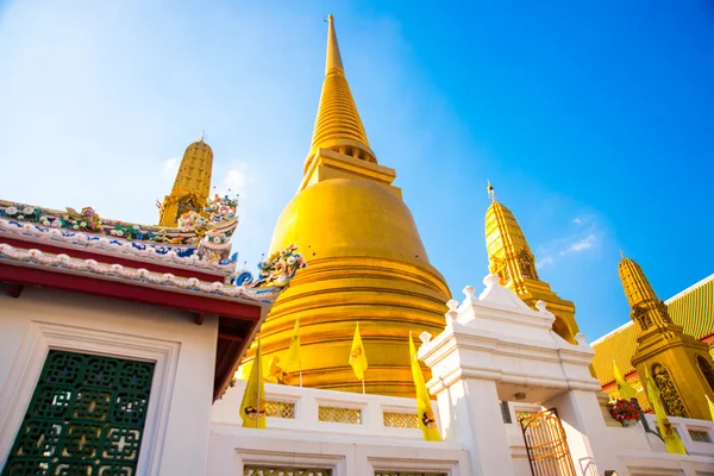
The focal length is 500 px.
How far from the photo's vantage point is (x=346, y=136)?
750 inches

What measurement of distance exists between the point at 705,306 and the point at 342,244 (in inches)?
811

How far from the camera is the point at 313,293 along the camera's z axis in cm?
1117

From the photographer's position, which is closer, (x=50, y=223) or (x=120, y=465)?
(x=120, y=465)

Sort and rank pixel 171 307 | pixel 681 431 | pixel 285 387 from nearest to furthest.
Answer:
1. pixel 171 307
2. pixel 285 387
3. pixel 681 431

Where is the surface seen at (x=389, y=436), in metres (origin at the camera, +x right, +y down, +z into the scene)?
(0.41, 2.46, 6.24)

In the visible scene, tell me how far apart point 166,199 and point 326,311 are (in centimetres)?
392

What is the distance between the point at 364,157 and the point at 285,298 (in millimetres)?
8460

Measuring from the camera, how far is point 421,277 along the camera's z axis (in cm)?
1264

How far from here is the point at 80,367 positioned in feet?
13.3

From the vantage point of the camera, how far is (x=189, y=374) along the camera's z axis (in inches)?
169

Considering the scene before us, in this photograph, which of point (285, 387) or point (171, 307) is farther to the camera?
point (285, 387)

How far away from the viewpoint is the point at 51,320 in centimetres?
416

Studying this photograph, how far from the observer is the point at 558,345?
579 centimetres

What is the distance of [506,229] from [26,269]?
63.3 ft

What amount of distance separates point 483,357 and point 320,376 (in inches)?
178

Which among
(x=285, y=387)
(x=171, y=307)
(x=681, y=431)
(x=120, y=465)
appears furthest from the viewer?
(x=681, y=431)

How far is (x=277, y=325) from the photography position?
1081 cm

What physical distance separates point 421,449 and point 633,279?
17.2 metres

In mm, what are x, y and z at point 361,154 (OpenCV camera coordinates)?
(153, -3074, 18406)

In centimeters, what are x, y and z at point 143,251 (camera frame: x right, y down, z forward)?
(-205, 13, 481)

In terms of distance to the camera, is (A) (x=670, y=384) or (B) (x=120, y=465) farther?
(A) (x=670, y=384)

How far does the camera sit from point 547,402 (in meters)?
5.86
